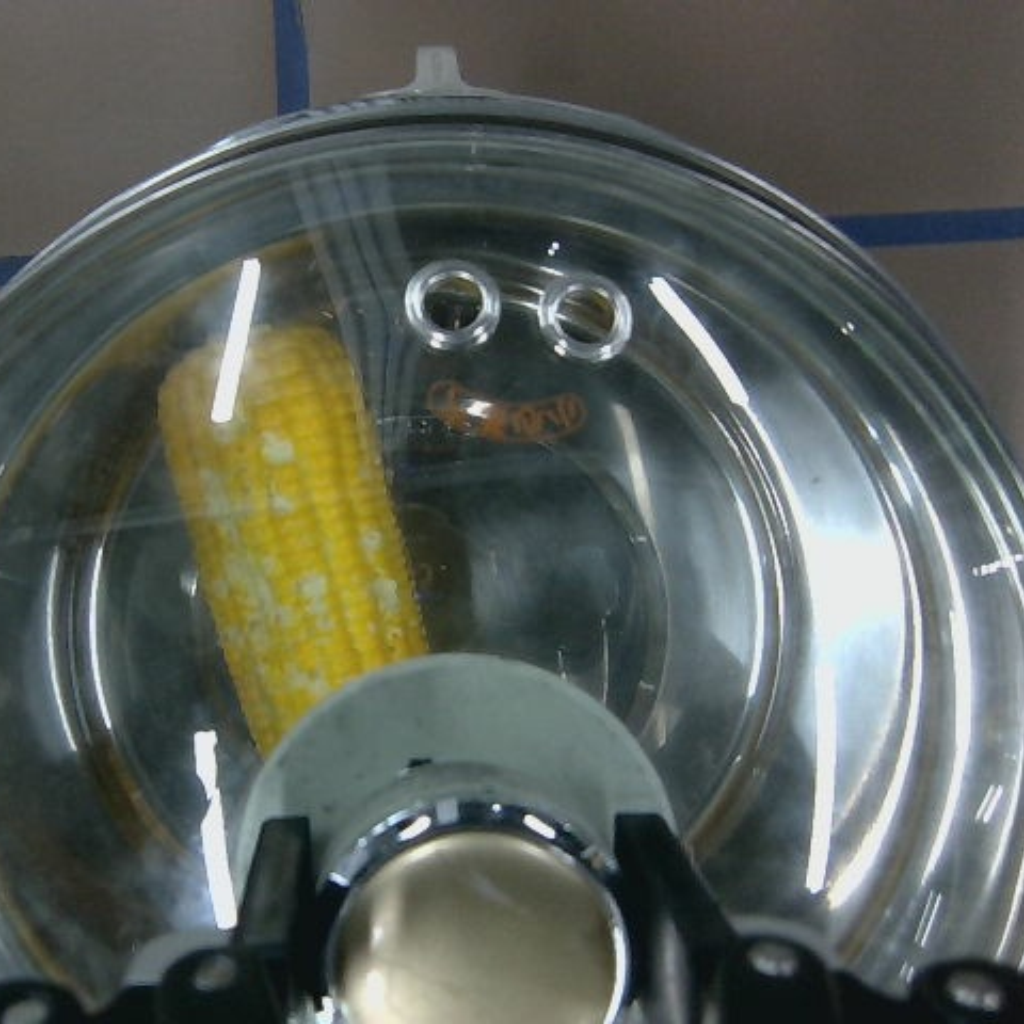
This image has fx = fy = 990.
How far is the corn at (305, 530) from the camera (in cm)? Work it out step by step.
Actual size ≈ 4.8 cm
Edge pixels: (196, 560), (392, 507)
Apparent size = √((392 − 196)² + (560 − 507)²) = 203 px
Distance = focal length × actual size / apparent size = 990 × 4.8 / 203 = 23.4 cm
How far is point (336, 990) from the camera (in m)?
0.129
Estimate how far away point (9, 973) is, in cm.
20.9
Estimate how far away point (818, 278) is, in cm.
18.6
